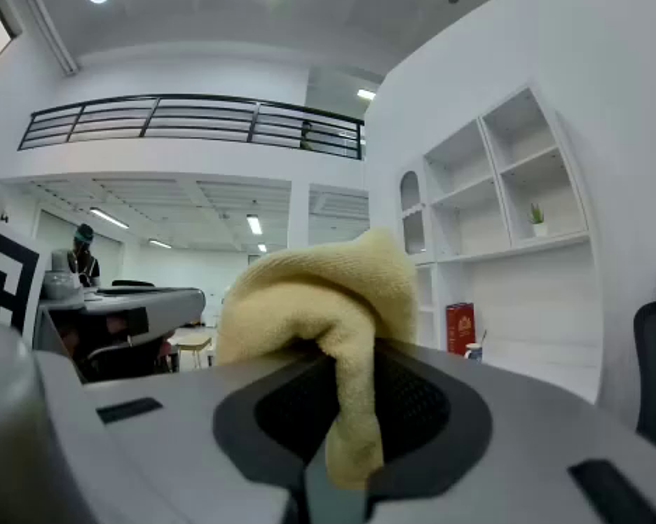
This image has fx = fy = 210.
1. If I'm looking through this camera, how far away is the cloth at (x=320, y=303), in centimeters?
9.3 cm.
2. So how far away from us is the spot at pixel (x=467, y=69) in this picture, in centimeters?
87.6 cm.
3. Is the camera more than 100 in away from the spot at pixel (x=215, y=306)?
Yes.
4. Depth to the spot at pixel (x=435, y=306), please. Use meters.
0.987 m.
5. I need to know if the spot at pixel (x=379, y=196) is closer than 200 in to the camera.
Yes.
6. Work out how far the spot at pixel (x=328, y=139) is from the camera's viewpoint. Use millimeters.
2777 mm.
